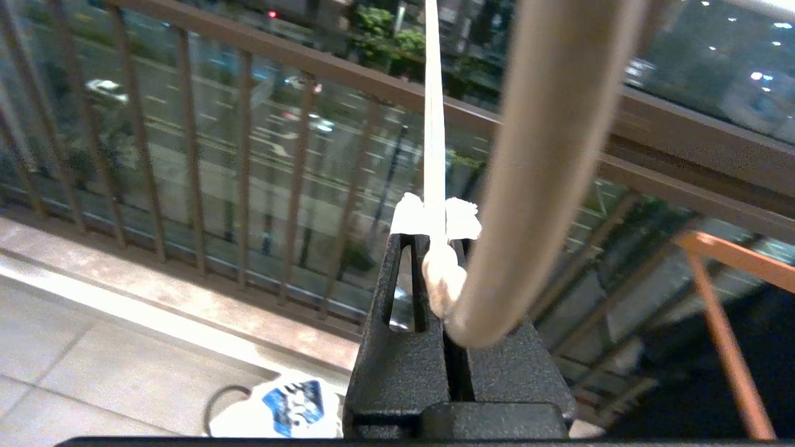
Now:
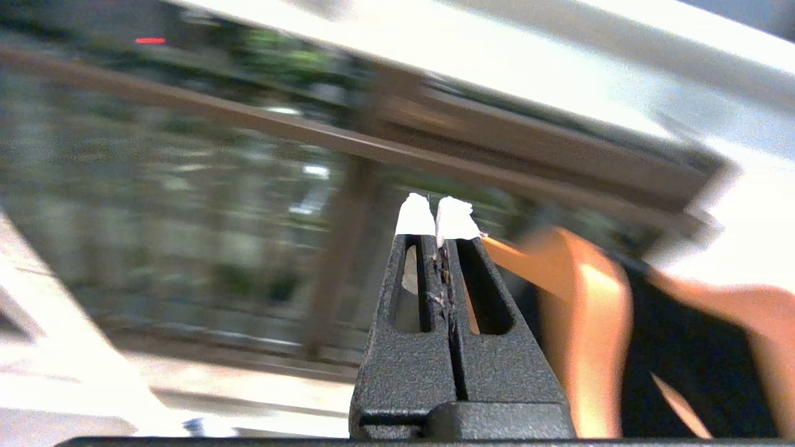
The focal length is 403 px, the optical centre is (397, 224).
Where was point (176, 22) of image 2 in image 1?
out of view
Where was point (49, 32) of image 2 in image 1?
out of view
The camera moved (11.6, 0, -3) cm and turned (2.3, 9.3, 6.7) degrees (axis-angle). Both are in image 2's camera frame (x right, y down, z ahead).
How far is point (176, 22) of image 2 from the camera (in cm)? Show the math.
Match in image 1: out of view, so can't triangulate
Depth by eye ≈ 69.0 cm
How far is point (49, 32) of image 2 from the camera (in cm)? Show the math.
Match in image 1: out of view, so can't triangulate
Depth by eye ≈ 70.5 cm
